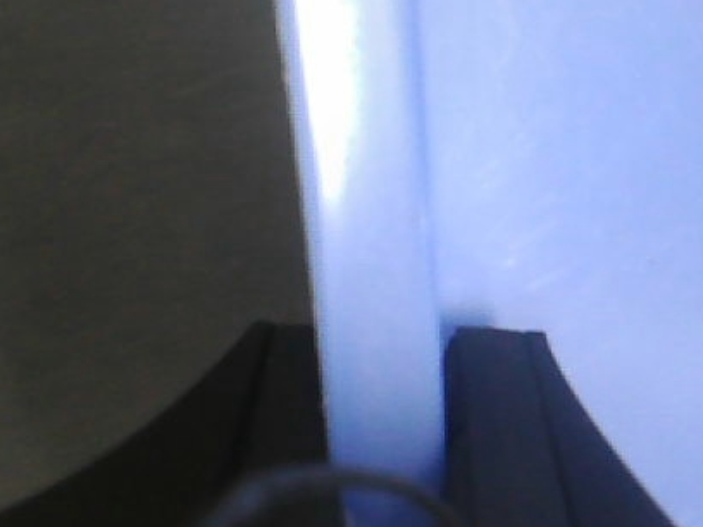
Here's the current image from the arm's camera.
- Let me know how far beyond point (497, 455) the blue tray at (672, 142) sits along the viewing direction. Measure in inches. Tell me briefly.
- by 2.2 in
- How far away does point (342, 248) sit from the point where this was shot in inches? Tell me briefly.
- Roughly 3.6 in from the viewpoint.
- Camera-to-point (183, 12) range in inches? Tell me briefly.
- 14.2 in, roughly.
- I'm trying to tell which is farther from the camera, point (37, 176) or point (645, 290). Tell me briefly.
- My answer is point (37, 176).
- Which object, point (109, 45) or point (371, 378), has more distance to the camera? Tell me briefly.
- Point (109, 45).
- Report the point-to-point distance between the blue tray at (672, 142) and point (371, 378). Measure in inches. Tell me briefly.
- Looks like 3.1 in.
